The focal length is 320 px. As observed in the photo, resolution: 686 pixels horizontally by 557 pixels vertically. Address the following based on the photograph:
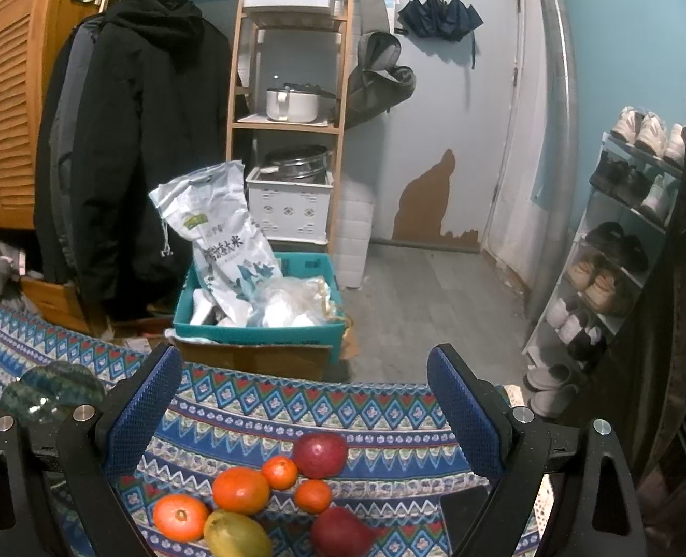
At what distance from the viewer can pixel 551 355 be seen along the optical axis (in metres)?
1.023

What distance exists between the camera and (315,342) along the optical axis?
64.0 cm

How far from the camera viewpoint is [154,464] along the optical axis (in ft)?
0.993

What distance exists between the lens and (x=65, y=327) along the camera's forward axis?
81.1 centimetres

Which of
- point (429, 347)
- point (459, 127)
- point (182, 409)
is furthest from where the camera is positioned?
point (459, 127)

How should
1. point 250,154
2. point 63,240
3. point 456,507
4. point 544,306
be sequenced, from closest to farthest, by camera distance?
point 456,507
point 63,240
point 250,154
point 544,306

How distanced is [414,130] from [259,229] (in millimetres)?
1103

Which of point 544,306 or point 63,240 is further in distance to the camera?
point 544,306

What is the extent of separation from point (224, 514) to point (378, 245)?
160.9 cm

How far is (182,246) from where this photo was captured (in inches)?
26.55

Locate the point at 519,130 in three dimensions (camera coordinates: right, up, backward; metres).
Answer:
(0.979, 0.768, -1.405)

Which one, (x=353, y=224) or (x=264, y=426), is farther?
(x=353, y=224)

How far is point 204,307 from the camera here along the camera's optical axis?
2.176ft

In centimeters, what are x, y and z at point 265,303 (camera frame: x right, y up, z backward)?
(-16.2, -5.2, -65.3)

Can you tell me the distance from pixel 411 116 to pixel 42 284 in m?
1.740

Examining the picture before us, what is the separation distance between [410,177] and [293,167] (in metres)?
0.909

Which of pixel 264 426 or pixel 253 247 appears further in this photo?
pixel 253 247

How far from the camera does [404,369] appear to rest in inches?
40.35

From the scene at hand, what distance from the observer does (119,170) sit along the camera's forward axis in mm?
523

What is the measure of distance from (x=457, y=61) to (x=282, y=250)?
1.316 meters

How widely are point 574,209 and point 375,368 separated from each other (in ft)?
3.513

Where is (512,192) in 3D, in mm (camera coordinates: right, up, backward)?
(951, 457, -1553)

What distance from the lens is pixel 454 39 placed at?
3.754 feet
